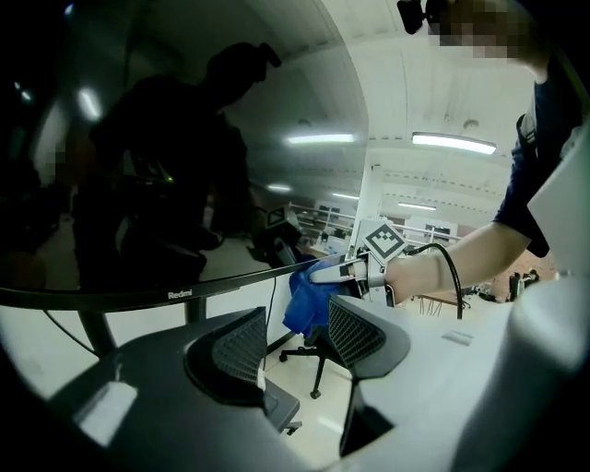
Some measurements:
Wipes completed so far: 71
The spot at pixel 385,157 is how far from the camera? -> That's 238.8 cm.
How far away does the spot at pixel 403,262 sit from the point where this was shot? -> Looks like 21.3 cm.
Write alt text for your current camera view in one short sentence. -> A person holds a blue cloth beside a large dark screen in a bright indoor workspace.
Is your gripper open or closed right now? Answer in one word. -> Open
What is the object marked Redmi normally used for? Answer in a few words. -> Displaying video or images
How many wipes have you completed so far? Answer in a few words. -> 71 wipes
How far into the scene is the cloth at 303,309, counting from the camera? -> Roughly 23.0 cm from the viewpoint.
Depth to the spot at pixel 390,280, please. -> Approximately 21.5 cm.
